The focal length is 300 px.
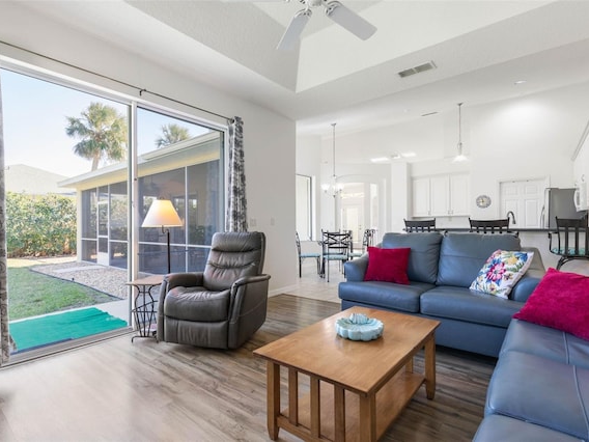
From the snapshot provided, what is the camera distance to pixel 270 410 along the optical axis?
61.2 inches

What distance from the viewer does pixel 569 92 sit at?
5.86 meters

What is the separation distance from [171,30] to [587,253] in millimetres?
5322

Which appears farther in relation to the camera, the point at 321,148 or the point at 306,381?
the point at 321,148

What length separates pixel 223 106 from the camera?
414cm

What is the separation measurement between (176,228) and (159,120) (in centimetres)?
133

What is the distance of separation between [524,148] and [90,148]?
780 centimetres

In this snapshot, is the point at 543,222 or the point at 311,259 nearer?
the point at 543,222

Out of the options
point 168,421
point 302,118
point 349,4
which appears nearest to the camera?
point 168,421

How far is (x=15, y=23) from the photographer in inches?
97.4

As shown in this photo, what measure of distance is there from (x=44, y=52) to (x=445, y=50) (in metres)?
3.78

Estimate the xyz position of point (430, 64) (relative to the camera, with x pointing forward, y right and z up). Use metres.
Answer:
(3.43, 1.54, 1.77)

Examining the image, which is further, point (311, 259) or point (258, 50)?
point (311, 259)

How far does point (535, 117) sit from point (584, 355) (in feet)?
21.7

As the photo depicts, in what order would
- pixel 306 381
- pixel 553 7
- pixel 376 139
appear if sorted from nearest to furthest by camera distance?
pixel 306 381
pixel 553 7
pixel 376 139

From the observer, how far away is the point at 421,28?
3.06 metres

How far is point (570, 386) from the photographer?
1159mm

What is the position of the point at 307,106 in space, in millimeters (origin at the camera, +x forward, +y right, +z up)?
(4649, 196, 1760)

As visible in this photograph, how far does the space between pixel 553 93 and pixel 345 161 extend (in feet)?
16.9

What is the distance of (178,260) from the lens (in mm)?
3940

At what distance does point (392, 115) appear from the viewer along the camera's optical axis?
694 cm

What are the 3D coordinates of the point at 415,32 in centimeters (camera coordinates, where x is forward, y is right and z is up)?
(310, 123, 193)

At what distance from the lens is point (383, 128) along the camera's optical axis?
8.28m
